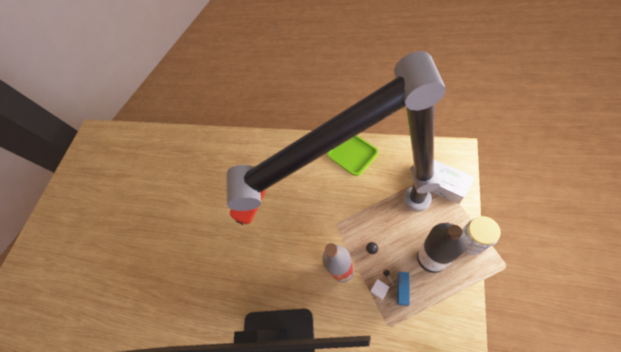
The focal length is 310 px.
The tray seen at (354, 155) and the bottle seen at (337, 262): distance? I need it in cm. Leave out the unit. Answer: 49.0
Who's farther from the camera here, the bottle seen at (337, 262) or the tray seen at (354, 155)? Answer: tray
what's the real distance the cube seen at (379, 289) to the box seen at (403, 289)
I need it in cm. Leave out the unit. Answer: 7.1
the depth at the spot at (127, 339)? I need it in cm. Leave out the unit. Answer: 102.1
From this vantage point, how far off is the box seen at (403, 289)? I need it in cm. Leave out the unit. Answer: 86.9
